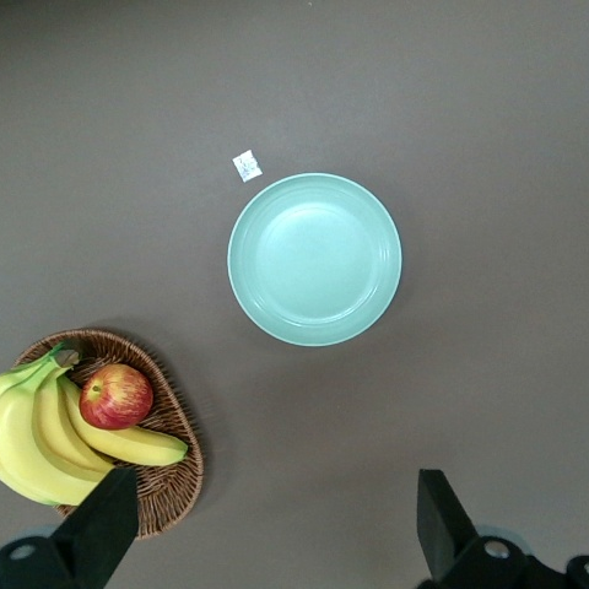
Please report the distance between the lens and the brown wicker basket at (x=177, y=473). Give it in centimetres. 60.0
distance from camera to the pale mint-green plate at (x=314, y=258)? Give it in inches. 22.0
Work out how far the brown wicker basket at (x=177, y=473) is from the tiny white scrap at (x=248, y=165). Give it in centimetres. 39.0
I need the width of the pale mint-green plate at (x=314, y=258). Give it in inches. 7.8
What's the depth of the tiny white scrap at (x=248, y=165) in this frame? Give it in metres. 0.545
